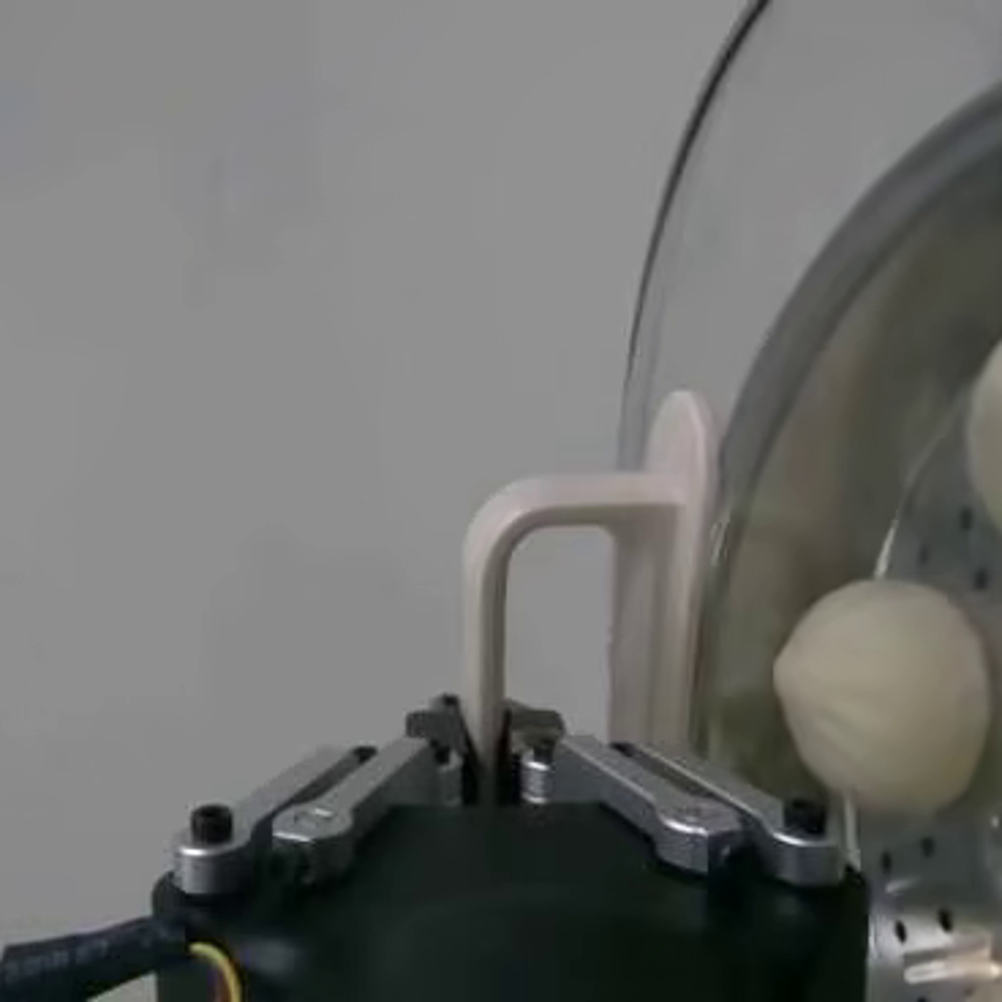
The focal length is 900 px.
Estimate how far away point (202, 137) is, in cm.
51.1
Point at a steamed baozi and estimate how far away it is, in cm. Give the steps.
Position in the image: (883, 690)
Edges: (883, 581), (883, 812)
Size in pixels = 812 - 581 = 231 px
Physical size: about 7.4 cm
Depth = focal length * physical size / size in pixels = 900 * 7.4 / 231 = 28.8 cm
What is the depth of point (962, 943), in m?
0.269
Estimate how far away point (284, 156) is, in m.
0.515
